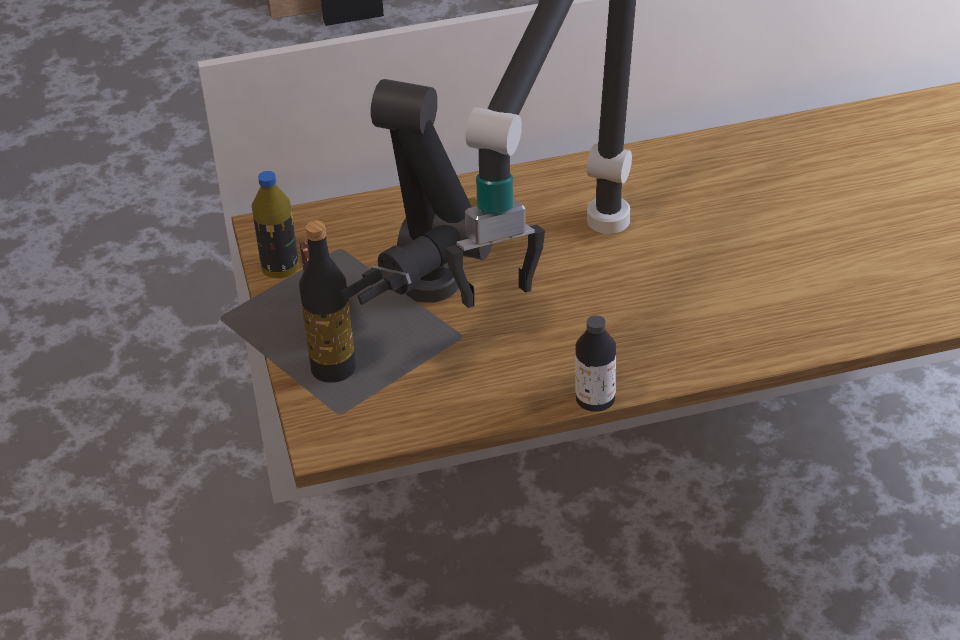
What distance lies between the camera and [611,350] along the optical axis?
8.981 feet

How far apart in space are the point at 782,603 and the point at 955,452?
0.60m

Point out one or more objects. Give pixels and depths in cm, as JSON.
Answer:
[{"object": "bottle", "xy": [326, 311], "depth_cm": 277.7}]

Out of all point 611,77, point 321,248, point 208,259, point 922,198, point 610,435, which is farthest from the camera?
point 208,259

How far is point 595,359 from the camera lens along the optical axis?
2731 millimetres

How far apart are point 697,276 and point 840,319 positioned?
10.33 inches

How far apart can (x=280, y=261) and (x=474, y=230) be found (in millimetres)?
609

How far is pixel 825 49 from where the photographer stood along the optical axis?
3.39m

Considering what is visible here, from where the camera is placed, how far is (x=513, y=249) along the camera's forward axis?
10.254 ft

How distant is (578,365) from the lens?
108.74 inches

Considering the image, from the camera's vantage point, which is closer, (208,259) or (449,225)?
(449,225)

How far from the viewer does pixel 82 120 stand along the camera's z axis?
4.96 metres

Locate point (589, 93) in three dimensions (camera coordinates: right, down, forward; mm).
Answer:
(209, -433, 3316)

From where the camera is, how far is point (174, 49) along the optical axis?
17.132ft

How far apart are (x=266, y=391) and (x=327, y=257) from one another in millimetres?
913

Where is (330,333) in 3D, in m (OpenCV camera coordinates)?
(-0.242, 0.022, 2.809)

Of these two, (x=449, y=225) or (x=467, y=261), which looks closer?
(x=449, y=225)

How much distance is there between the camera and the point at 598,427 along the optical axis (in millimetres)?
3923
